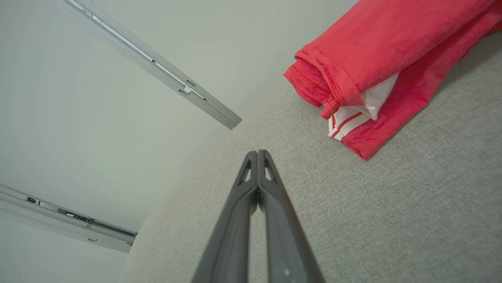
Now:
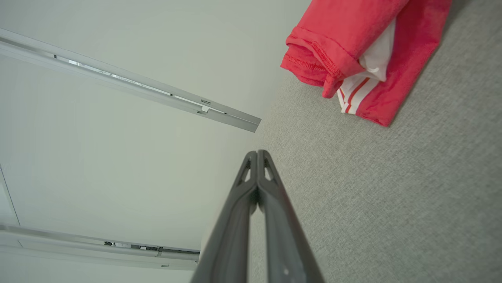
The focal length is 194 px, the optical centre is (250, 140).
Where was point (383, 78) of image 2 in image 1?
[375, 117]
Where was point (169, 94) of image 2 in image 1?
[152, 60]
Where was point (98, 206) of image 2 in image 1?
[33, 156]
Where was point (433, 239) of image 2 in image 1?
[382, 266]
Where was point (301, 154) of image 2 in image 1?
[277, 162]
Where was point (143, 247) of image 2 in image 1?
[71, 214]
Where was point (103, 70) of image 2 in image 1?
[89, 12]
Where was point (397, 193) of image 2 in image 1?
[359, 220]
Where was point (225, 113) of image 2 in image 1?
[205, 99]
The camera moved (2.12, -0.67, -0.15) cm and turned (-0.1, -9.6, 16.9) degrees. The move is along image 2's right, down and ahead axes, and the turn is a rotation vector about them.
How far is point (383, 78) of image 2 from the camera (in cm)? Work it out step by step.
Match in image 1: (375, 117)
Lens distortion: small
With the camera's turn undone = (375, 117) rotated by (0.1, 9.6, -16.9) degrees = (412, 68)
Shift in x = 412 − 383 = 29 px
Pixels from centre = 412 − 250 = 162 px
Depth = (focal length × move right − pixels from centre × move ahead) / shift = (194 × 2.12 − 162 × (-0.15)) / 29 = (411.28 − (-24.3)) / 29 = 435.58 / 29 = 15.0 cm
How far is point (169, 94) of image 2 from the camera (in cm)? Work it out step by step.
Match in image 1: (152, 60)
Lens distortion: small
With the camera's turn undone = (152, 60) rotated by (0.1, 9.6, -16.9) degrees = (172, 91)
Shift in x = 172 − 169 = 3 px, too small to triangulate
Estimated depth ≈ 72.6 cm
